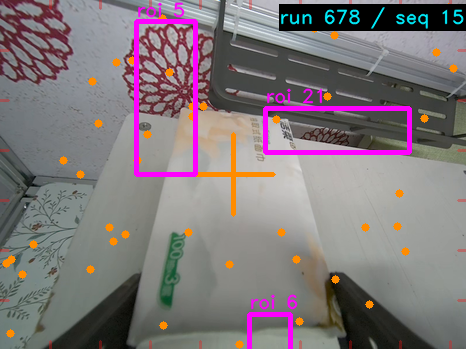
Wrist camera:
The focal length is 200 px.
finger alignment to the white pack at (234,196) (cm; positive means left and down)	+0.5, -3.3
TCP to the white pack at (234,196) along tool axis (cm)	2.1
